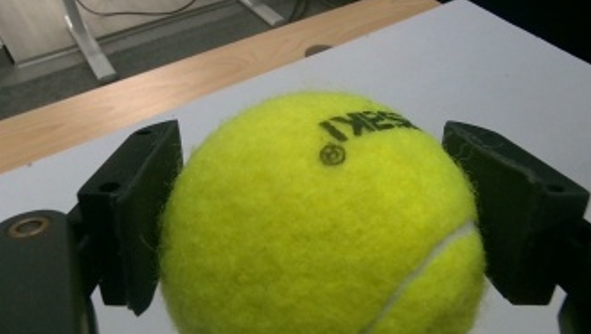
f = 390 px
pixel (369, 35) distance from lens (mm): 502
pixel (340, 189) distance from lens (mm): 69
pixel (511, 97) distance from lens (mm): 437
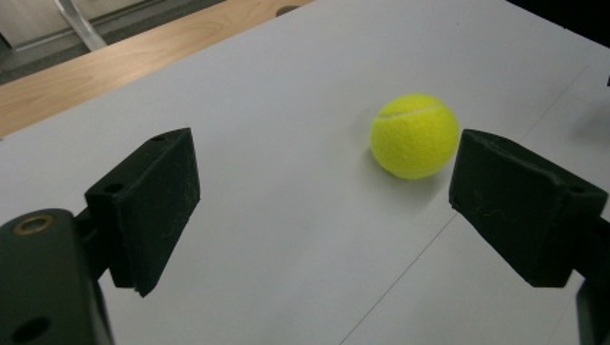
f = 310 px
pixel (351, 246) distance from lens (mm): 230
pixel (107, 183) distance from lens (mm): 69
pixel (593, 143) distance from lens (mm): 307
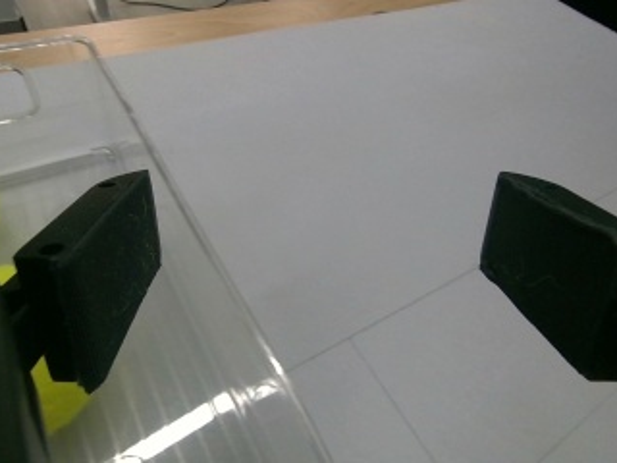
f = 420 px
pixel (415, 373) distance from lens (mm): 211
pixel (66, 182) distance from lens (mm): 250
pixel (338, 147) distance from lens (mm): 314
